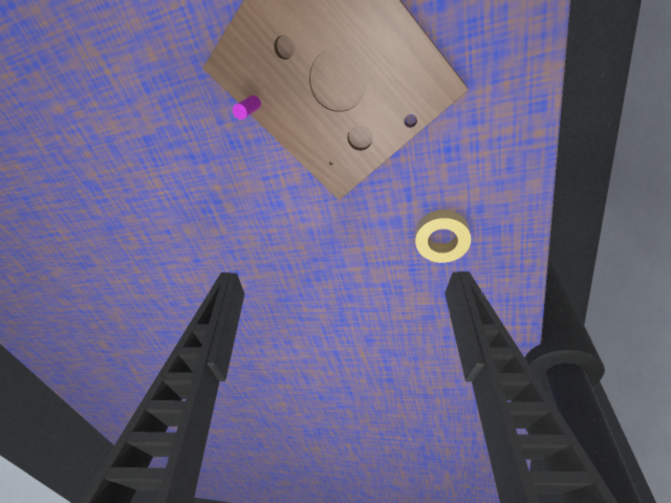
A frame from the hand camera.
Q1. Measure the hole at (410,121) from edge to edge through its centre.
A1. About 0.012m

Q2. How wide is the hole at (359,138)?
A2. About 0.025m

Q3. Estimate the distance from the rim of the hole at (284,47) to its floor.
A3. About 0.009m

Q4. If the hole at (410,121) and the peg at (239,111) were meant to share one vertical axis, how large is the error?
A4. About 0.153m

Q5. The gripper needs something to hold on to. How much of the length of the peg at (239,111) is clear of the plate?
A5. About 0.035m

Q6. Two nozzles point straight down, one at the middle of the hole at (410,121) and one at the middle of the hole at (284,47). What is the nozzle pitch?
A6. About 0.131m

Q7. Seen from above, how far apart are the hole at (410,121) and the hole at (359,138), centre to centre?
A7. About 0.051m

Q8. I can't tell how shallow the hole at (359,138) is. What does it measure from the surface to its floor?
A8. About 0.008m

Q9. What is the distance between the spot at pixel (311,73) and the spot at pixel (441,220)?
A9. About 0.193m

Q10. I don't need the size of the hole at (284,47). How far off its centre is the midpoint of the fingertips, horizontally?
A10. About 0.111m

